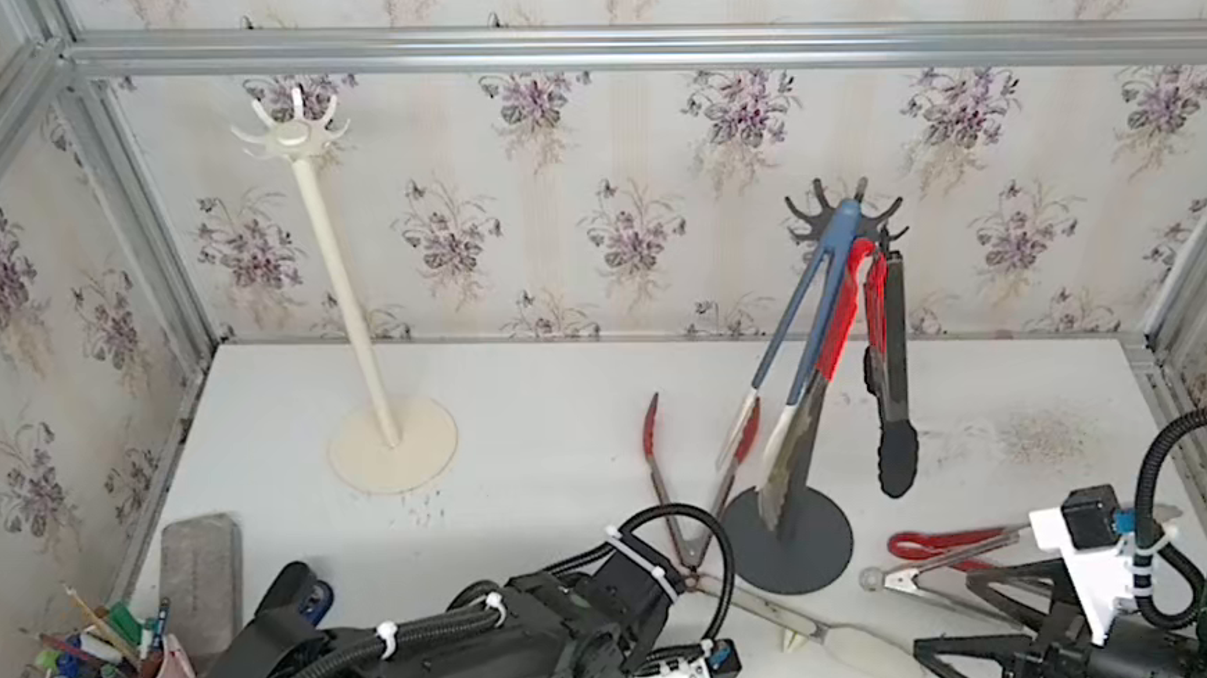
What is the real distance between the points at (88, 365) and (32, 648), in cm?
34.0
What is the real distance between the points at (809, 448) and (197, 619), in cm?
59.7
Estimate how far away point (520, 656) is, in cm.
60.8
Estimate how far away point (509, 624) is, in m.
0.63
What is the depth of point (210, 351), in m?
1.24
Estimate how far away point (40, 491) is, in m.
0.96
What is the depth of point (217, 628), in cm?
95.2
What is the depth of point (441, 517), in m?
1.07
